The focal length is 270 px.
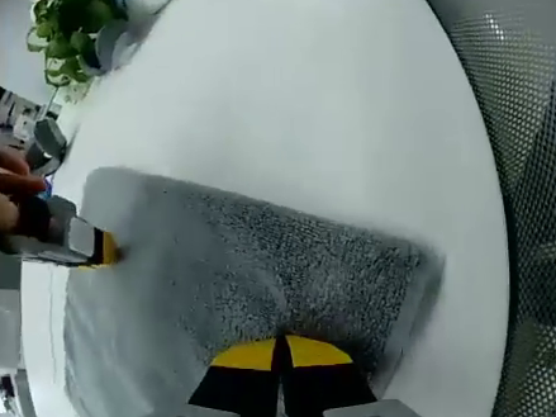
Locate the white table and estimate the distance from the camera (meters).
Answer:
(302, 72), 0.160 meters

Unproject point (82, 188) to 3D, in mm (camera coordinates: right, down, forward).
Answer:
(-281, -31, 310)

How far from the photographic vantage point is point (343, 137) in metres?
0.133

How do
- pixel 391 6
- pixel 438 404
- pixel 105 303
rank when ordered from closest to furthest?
pixel 438 404 → pixel 391 6 → pixel 105 303

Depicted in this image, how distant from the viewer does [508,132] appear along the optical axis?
0.091m

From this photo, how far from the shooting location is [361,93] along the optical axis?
0.135 metres

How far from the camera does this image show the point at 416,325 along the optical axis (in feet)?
0.307

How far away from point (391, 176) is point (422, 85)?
0.058 meters

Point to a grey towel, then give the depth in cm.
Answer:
[238,269], 13.2 cm

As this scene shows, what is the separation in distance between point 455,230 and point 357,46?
127 millimetres

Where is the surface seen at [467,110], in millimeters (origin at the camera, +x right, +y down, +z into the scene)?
(94, -50, 103)

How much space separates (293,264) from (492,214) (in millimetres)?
94

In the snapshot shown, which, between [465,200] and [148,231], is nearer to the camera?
[465,200]

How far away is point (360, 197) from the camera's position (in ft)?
0.397

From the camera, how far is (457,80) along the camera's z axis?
10.8 cm

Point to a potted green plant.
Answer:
(80,1)

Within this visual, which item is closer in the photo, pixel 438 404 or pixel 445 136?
pixel 438 404

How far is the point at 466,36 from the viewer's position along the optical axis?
108mm

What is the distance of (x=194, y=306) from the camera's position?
0.139 meters

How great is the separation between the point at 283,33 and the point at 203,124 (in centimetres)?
9.8
